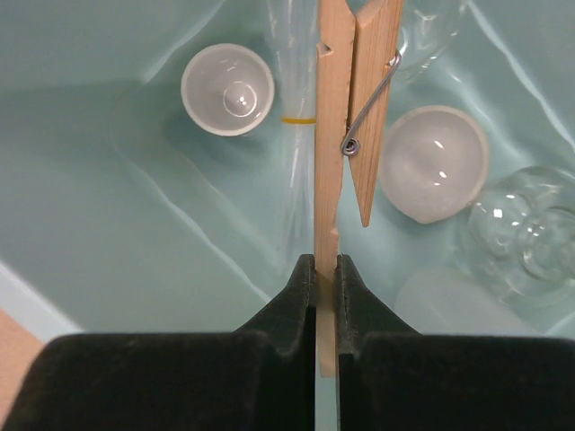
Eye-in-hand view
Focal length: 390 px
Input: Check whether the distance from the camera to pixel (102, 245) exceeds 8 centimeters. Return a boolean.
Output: True
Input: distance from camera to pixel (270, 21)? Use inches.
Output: 8.7 inches
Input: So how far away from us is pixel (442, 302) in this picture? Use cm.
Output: 23.6 centimeters
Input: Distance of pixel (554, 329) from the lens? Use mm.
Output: 213 millimeters
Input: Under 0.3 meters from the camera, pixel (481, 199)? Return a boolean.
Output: True
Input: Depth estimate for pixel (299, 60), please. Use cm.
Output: 22.1 centimeters
